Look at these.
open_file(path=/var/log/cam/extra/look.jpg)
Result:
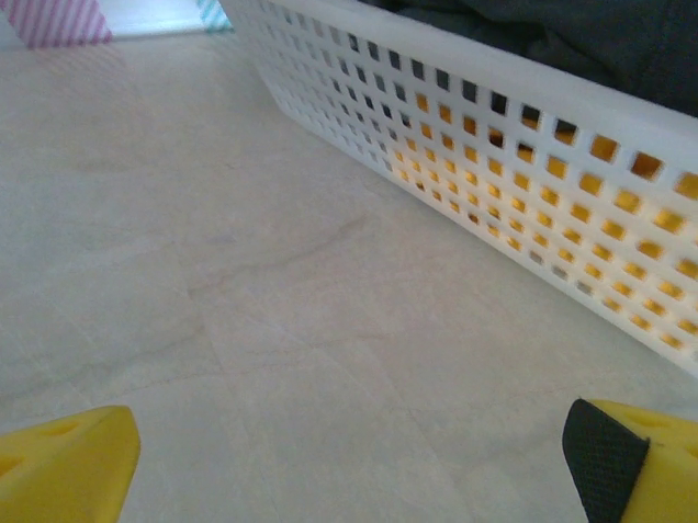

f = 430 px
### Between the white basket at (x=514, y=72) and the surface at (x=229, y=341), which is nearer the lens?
The white basket at (x=514, y=72).

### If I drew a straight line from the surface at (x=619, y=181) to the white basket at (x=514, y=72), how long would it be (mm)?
43 mm.

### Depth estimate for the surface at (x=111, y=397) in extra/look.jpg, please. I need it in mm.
172 mm.

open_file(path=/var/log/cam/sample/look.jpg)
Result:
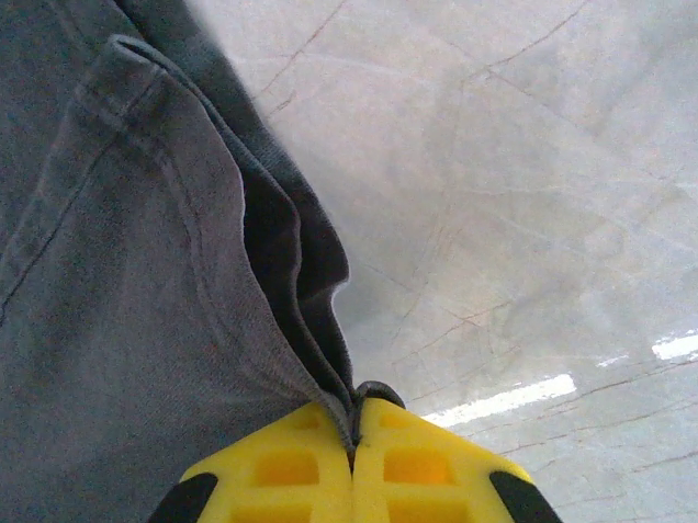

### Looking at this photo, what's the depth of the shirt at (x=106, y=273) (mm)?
143 mm.

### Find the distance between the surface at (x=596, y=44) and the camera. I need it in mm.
91 mm.

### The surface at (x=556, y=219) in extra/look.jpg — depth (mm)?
153 mm.

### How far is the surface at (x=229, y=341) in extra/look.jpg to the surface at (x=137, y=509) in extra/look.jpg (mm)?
68 mm.

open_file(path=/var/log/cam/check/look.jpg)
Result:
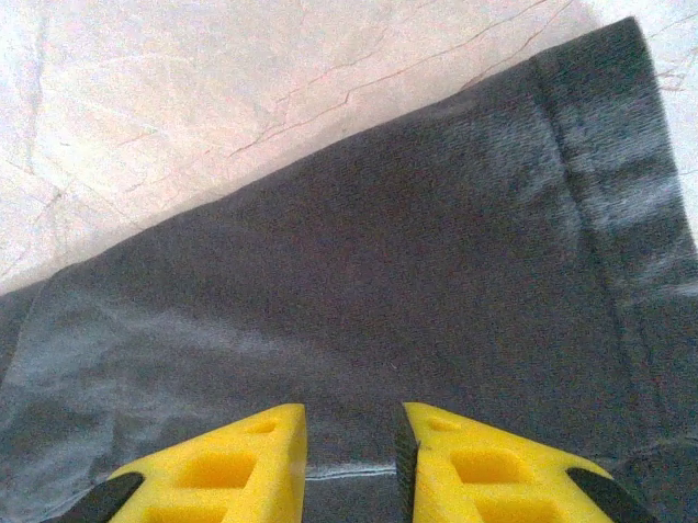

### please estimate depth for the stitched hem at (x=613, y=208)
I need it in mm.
121 mm.

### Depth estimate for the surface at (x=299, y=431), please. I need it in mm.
82 mm.

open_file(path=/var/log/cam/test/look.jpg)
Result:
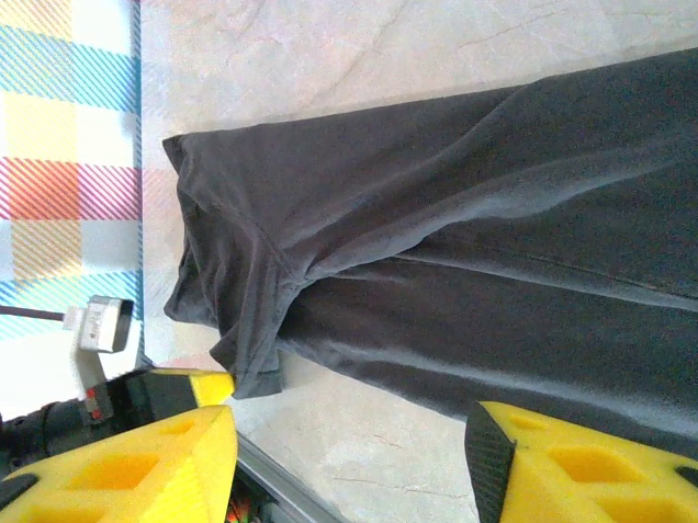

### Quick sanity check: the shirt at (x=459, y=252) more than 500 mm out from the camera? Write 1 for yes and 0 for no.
0

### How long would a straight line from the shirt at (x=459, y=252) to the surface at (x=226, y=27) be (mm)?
373 mm.

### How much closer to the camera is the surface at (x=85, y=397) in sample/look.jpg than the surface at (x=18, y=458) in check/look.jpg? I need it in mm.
62 mm.

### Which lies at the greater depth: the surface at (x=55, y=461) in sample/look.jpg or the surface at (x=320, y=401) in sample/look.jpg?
The surface at (x=55, y=461) in sample/look.jpg.

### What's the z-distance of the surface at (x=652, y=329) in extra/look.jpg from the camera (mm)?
155 mm.

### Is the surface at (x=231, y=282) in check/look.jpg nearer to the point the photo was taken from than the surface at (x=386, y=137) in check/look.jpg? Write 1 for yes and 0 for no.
0

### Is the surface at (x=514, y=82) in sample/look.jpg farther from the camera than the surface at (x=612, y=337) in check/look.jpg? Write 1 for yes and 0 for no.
0

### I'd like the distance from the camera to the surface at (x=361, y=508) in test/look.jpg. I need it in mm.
365 mm.

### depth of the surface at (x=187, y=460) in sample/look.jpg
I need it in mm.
151 mm.

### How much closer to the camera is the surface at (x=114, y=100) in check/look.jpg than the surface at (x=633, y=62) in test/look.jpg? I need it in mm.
40 mm.

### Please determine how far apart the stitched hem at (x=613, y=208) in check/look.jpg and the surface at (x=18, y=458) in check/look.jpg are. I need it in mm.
290 mm.

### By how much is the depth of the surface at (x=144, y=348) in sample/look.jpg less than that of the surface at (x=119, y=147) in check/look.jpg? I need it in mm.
28 mm.

